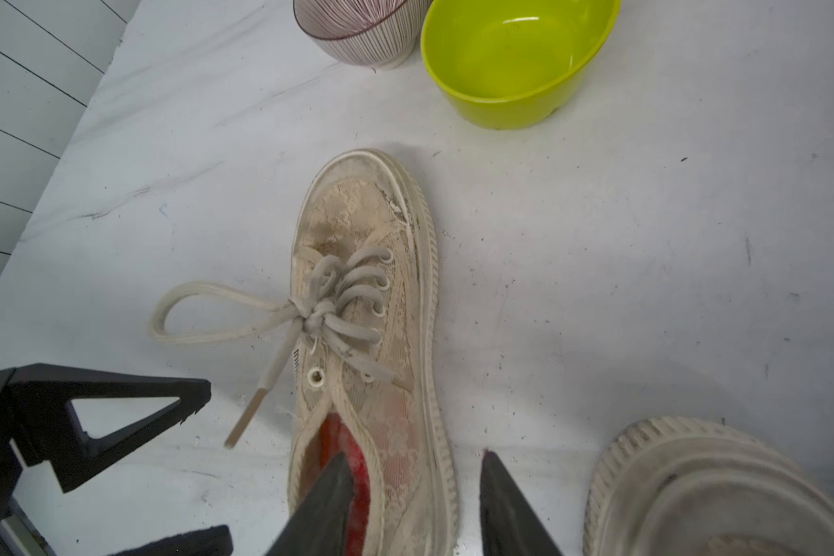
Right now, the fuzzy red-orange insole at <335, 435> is 8.5 centimetres from the gripper tips.
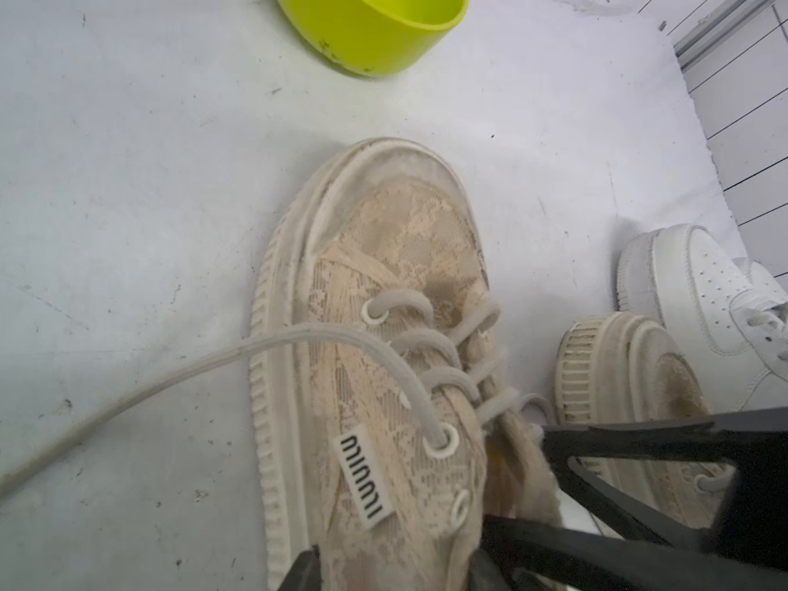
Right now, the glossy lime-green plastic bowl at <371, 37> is 21.0 centimetres from the gripper tips.
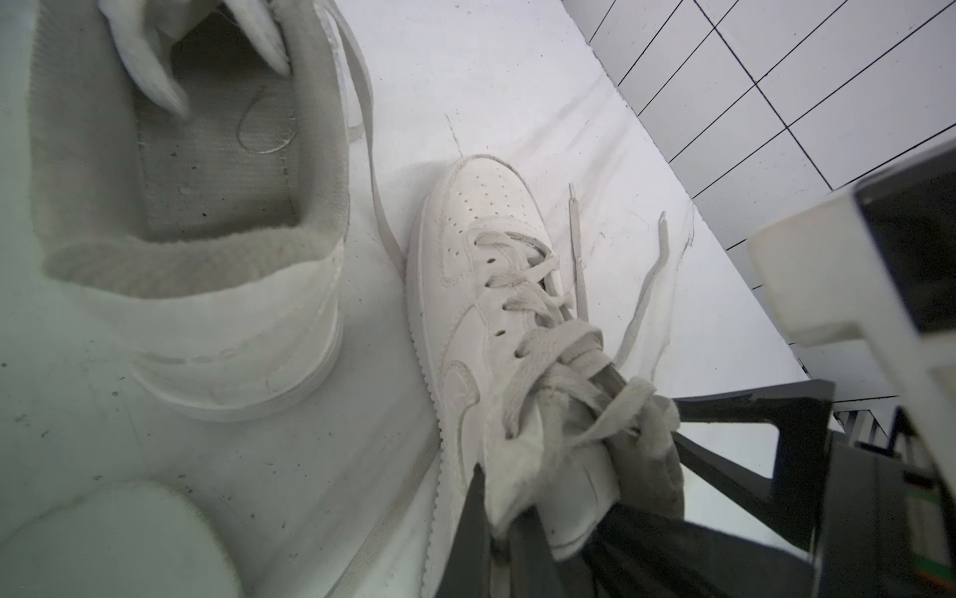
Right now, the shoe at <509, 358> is 3.7 centimetres from the gripper tips.
